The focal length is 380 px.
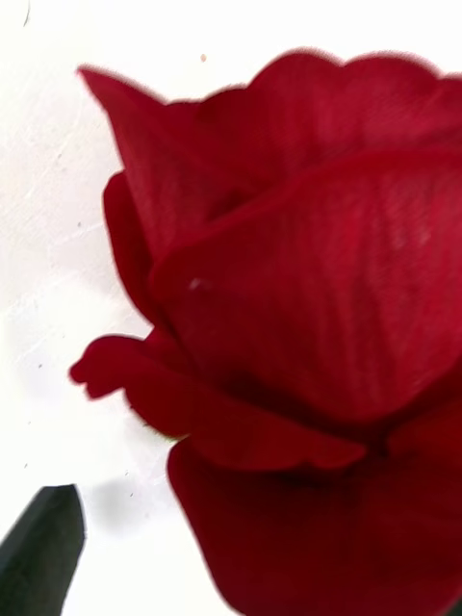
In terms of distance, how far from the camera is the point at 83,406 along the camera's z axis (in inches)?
4.55

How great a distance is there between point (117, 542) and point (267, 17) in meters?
0.157

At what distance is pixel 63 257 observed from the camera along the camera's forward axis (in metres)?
0.105

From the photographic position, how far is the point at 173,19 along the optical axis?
8.8 cm

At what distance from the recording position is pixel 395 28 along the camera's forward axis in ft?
0.270

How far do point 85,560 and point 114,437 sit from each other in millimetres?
52

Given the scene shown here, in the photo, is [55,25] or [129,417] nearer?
[55,25]

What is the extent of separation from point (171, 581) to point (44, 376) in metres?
0.082

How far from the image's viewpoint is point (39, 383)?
0.379 ft

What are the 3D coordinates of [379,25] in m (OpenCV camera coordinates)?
(0.034, -0.063, 0.082)

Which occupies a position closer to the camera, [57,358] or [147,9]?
[147,9]

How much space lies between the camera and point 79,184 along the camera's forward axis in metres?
0.100

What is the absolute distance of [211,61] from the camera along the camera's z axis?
89 mm

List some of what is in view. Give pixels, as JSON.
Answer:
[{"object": "layered petals", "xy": [307, 318]}]

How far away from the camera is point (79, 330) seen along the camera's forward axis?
0.360 feet

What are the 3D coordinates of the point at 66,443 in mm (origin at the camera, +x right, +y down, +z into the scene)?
(-51, 43, 119)

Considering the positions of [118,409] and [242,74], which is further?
[118,409]
